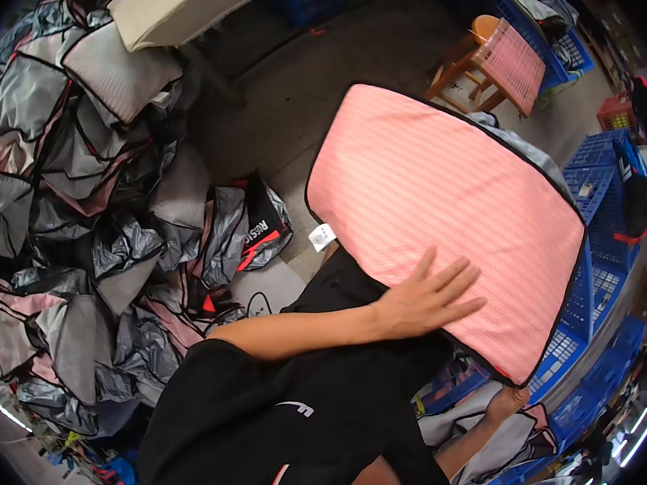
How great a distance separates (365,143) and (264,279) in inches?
33.47

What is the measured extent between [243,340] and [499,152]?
1.740ft

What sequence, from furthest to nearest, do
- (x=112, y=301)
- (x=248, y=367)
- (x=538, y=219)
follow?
1. (x=112, y=301)
2. (x=538, y=219)
3. (x=248, y=367)

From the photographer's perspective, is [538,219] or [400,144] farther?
[400,144]

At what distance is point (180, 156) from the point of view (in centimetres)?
78.9

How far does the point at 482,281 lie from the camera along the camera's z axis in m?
0.324

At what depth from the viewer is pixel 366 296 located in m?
0.403

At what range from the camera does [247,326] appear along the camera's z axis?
346 millimetres

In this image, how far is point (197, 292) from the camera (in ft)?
3.178

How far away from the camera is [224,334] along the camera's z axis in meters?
0.338

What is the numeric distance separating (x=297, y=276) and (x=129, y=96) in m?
0.971

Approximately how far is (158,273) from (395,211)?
0.949 metres

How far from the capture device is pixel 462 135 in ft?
1.201

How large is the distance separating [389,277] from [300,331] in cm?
16.5

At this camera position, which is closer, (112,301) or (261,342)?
(261,342)

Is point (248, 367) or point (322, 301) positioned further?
point (322, 301)

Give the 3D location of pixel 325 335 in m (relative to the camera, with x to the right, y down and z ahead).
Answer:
(0.003, 0.133, 0.338)

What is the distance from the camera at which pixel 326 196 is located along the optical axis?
47.8 centimetres

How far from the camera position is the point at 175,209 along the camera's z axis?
0.761 m

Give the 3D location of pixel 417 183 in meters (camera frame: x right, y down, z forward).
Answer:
(0.162, -0.101, 0.398)

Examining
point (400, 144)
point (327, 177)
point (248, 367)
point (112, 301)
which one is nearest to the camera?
point (248, 367)

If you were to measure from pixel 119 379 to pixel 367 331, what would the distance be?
102.5cm

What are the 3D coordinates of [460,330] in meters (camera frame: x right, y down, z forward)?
(0.212, 0.135, 0.322)
